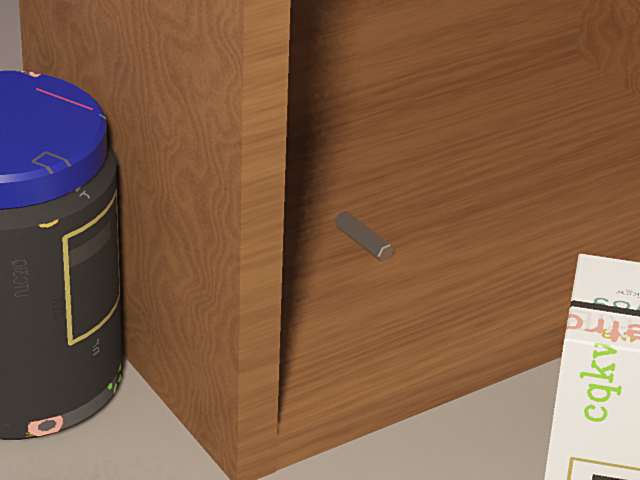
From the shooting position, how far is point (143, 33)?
0.67 m

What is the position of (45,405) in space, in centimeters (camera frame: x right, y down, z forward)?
(-10.7, 6.4, 72.6)

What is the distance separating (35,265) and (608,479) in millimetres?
234

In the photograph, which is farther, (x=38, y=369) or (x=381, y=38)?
(x=381, y=38)

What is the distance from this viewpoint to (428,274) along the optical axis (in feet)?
2.66

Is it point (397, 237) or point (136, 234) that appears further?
point (397, 237)

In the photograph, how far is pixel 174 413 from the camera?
29.72 inches

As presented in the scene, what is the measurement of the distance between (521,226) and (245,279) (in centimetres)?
21.4

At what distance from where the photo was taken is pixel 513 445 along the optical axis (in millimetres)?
748

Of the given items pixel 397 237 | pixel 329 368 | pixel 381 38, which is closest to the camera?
pixel 329 368

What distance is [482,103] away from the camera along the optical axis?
3.054ft

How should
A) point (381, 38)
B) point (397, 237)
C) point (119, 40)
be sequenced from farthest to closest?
point (381, 38) → point (397, 237) → point (119, 40)

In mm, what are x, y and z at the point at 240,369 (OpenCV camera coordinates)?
(-29, 48, 688)

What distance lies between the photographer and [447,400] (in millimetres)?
767

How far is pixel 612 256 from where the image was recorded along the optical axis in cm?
82.7

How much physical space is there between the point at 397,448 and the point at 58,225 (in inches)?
6.54

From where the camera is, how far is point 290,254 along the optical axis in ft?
2.69

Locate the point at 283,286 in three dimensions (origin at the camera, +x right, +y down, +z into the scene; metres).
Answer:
(-0.016, 0.020, 0.800)

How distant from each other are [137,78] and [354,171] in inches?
8.09

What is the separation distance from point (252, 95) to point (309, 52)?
9.98 inches

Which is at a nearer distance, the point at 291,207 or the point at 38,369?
the point at 38,369

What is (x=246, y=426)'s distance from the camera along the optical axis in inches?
27.81

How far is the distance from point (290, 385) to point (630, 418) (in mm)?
136
